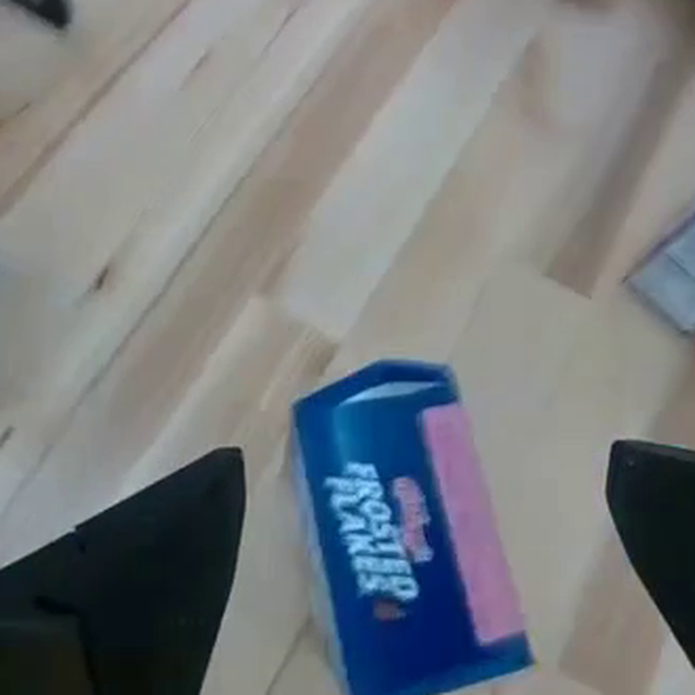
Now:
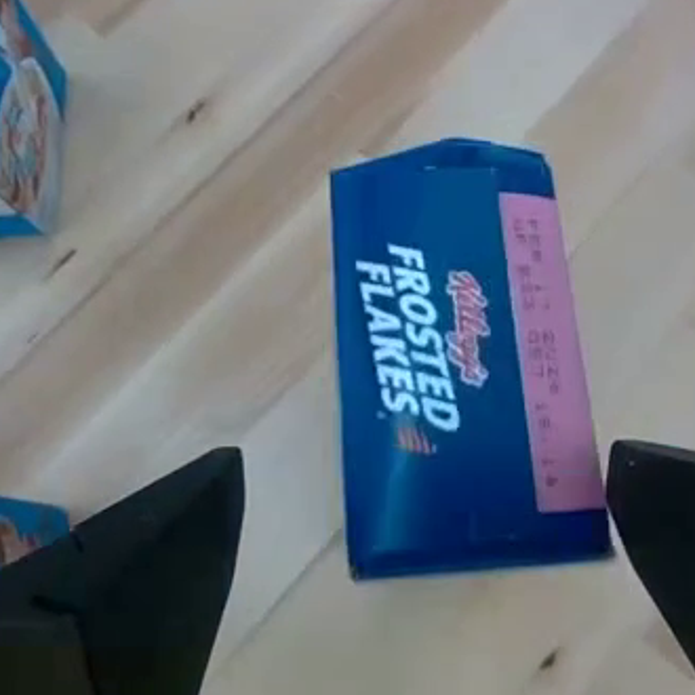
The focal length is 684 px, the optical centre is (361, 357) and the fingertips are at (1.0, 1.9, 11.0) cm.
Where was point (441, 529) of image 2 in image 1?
[413, 671]
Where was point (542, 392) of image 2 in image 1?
[470, 556]
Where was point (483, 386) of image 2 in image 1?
[431, 560]
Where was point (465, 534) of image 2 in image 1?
[430, 670]
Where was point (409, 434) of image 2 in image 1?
[384, 606]
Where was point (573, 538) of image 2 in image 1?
[503, 658]
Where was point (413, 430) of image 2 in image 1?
[387, 602]
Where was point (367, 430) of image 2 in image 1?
[353, 608]
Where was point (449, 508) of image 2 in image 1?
[418, 654]
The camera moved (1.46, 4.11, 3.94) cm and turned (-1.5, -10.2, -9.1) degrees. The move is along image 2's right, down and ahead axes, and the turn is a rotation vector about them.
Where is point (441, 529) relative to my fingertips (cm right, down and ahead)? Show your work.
Match in image 1: (413, 671)
Lens distortion: small
Without the rotation = (413, 671) rotated by (1.5, 10.2, 9.1) degrees = (486, 671)
Parallax in y = 671 − 529 = 142 px
Pixels from centre = 671 − 357 = 314 px
Depth = (focal length × move down − pixels from centre × move ahead) / parallax = (684 × 4.11 − 314 × 3.94) / 142 = (2811.24 − 1237.16) / 142 = 1574.08 / 142 = 11.1 cm
Right of the camera = (x − centre x) × depth / focal length = (441 − 361) × 11.1 / 684 = 1.3 cm
Down from the camera = (y − centre y) × depth / focal length = (529 − 357) × 11.1 / 684 = 2.8 cm
Offset = (right, down, depth) − fingertips = (1.3, 2.8, 11.1) − (1.0, 1.9, 11.0) = (0.3, 0.9, 0.1) cm
Between the fingers? yes
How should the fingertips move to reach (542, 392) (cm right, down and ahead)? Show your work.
Match in image 1: (470, 556)
Lens distortion: small
Without the rotation = (470, 556) rotated by (1.5, 10.2, 9.1) degrees = (565, 570)
Parallax in y = 570 − 392 = 178 px
Pixels from centre = 570 − 357 = 213 px
Depth = (focal length × move down − pixels from centre × move ahead) / parallax = (684 × 4.11 − 213 × 3.94) / 178 = (2811.24 − 839.22) / 178 = 1972.02 / 178 = 11.1 cm
Right of the camera = (x − centre x) × depth / focal length = (542 − 361) × 11.1 / 684 = 2.9 cm
Down from the camera = (y − centre y) × depth / focal length = (392 − 357) × 11.1 / 684 = 0.6 cm
Offset = (right, down, depth) − fingertips = (2.9, 0.6, 11.1) − (1.0, 1.9, 11.0) = (1.9, -1.3, 0.1) cm
Between the fingers? maybe
